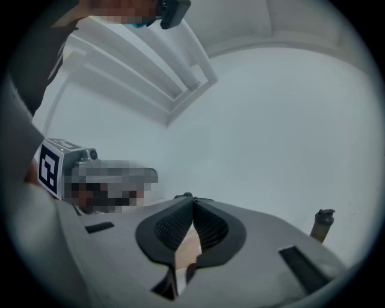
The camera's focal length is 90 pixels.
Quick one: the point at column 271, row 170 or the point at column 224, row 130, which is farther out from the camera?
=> Measured from the camera, the farther of the point at column 224, row 130 and the point at column 271, row 170 is the point at column 224, row 130.
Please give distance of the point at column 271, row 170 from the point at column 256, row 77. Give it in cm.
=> The point at column 271, row 170 and the point at column 256, row 77 are 74.4 cm apart.
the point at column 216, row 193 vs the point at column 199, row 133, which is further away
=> Of the point at column 216, row 193 and the point at column 199, row 133, the more remote from the camera is the point at column 199, row 133.
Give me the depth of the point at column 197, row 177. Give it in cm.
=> The picture puts the point at column 197, row 177 at a depth of 65.6 cm.
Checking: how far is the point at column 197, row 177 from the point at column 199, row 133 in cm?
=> Straight-line distance, the point at column 197, row 177 to the point at column 199, row 133: 34.1 cm.
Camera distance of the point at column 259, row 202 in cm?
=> The point at column 259, row 202 appears at a camera distance of 41.7 cm.
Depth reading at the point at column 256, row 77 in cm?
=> Measured from the camera, the point at column 256, row 77 is 53.5 cm away.
